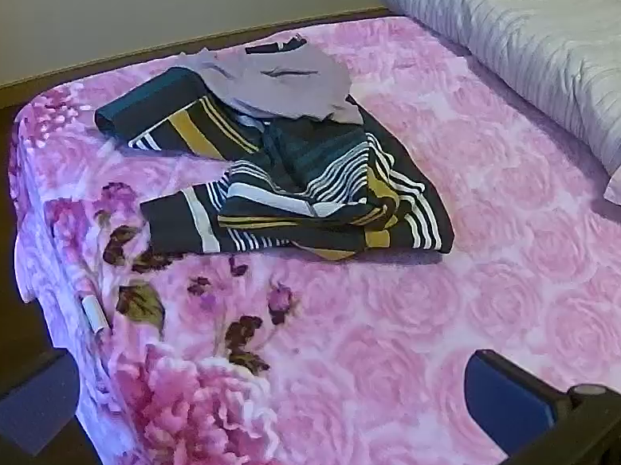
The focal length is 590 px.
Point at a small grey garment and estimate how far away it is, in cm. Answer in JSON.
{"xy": [296, 80], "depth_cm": 88.5}
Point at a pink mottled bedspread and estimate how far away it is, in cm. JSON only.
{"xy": [273, 381], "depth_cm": 58.1}
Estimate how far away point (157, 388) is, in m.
0.550
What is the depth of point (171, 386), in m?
0.552
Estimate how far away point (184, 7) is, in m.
1.864
